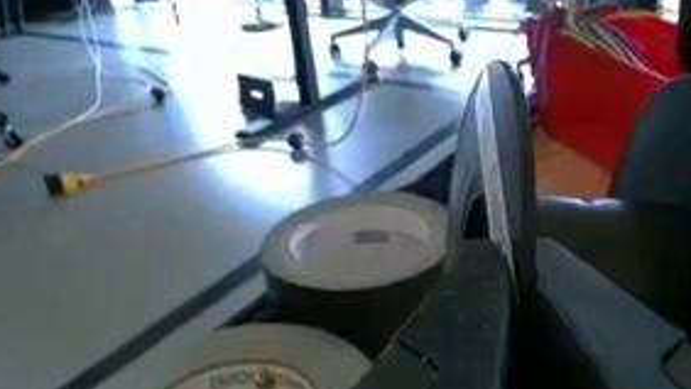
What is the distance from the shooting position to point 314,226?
462 mm

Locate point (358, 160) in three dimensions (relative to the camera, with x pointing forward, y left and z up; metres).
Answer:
(2.840, -0.055, 0.125)

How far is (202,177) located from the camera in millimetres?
2857

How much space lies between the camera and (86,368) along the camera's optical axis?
73.94 inches

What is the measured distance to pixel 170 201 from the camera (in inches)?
105.60

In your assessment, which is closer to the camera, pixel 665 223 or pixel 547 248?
pixel 547 248

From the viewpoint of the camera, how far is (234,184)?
275.5 cm

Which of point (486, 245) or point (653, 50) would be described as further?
point (653, 50)

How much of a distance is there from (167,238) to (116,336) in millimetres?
492

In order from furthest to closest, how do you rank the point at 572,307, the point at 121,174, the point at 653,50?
the point at 121,174 → the point at 653,50 → the point at 572,307

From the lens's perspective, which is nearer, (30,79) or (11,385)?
(11,385)

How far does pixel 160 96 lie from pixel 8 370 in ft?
6.742

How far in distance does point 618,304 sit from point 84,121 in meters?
3.699

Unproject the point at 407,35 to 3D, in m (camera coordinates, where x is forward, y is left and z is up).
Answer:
(3.634, -0.295, 0.739)

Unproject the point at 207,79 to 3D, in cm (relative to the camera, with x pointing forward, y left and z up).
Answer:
(394.4, 66.7, 56.8)

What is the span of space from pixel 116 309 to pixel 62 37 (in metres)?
3.163

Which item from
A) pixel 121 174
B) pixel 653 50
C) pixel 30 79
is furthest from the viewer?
pixel 30 79

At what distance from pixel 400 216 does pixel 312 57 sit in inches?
118.87

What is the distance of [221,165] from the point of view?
9.633 ft

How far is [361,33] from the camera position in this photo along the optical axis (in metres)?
3.648

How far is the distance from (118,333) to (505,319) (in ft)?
6.651

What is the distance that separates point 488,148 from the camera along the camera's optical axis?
0.115m

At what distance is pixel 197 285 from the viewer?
216.5 centimetres
